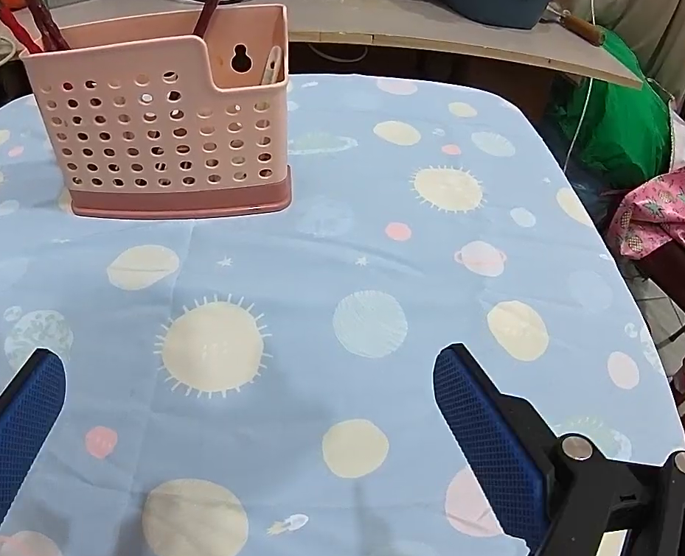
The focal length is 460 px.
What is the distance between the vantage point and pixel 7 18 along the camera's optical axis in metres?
0.192

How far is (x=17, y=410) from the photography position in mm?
75

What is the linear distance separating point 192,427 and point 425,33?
58.3 cm

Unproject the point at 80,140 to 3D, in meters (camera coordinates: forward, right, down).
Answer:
(0.276, -0.185, -0.097)

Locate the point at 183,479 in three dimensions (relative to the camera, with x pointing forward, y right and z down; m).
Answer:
(0.212, -0.077, 0.107)

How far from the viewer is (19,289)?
0.889 feet

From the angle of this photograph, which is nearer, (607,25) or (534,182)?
(534,182)

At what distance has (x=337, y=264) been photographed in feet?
1.031

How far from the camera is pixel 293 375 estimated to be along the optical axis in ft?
0.848

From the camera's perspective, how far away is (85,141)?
277 mm

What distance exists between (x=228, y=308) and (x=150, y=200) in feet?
0.374

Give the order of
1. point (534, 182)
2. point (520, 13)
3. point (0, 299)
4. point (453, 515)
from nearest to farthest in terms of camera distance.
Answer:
point (453, 515)
point (0, 299)
point (534, 182)
point (520, 13)

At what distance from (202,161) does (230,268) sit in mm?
79

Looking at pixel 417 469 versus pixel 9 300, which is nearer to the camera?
pixel 417 469

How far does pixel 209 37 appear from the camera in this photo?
285 mm

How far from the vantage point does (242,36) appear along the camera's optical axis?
290 mm

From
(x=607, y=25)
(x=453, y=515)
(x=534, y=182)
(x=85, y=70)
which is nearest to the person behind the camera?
(x=453, y=515)

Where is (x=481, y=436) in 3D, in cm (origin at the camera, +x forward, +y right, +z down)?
(9.3, 3.2, 3.5)

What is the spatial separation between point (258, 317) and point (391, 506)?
0.458ft

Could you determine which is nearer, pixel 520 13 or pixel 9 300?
pixel 9 300

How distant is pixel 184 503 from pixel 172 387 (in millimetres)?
70

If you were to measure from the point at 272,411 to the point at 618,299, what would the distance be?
27.6 centimetres

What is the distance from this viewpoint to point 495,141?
0.446m
